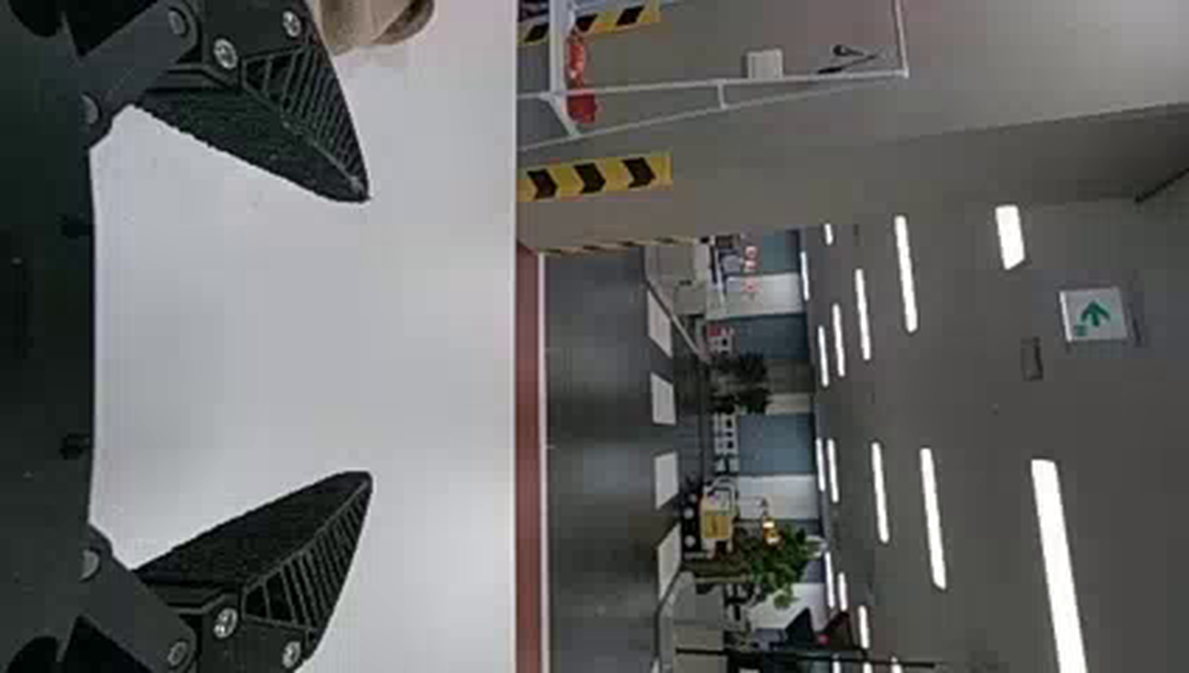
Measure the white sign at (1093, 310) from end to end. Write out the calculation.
Physical size ≈ 22.0 cm
Edge pixels: (1092, 289), (1096, 339)
Size in pixels = √((1096 − 1092)² + (339 − 289)²) = 50 px
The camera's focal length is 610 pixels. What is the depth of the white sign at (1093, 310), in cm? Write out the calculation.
Distance = focal length × physical size ÷ size in pixels = 610 × 22.0 ÷ 50 = 268.4 cm
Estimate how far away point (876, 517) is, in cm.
847.2
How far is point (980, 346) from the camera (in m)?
4.370
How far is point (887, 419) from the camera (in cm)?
749.2
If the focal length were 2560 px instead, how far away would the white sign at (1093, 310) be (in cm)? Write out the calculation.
Distance = focal length × physical size ÷ size in pixels = 2560 × 22.0 ÷ 50 = 1126.4 cm
